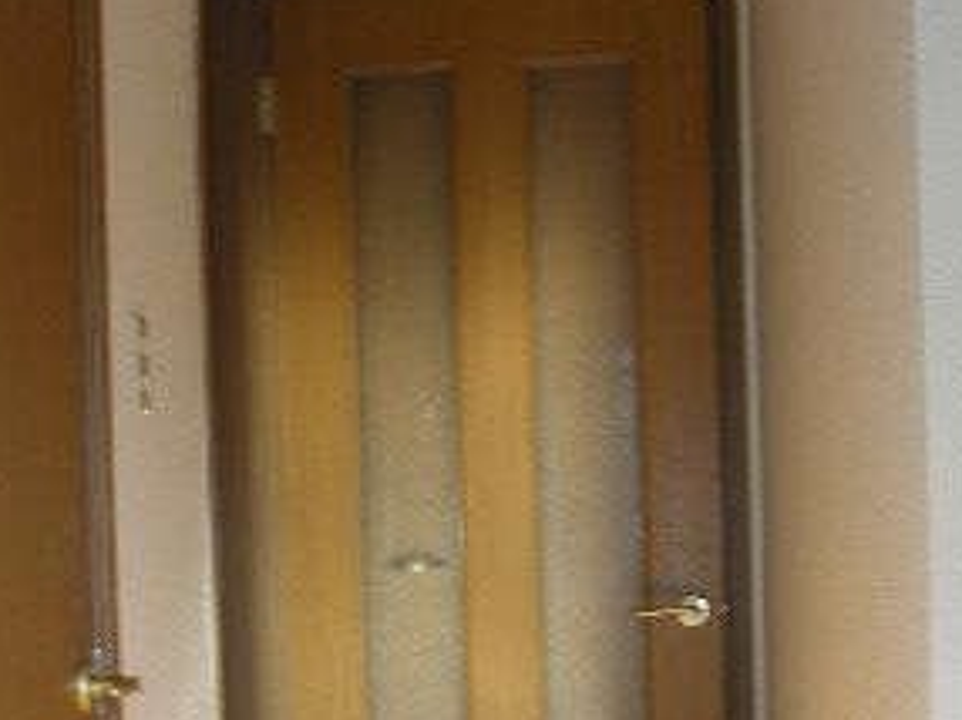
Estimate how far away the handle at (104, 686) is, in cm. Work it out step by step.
Edges: (68, 689), (140, 689)
True size ~ 7.5 cm
Apparent size = 140 - 68 = 72 px
Focal length ~ 2170 px
Depth = focal length * true size / apparent size = 2170 * 7.5 / 72 = 226.0 cm
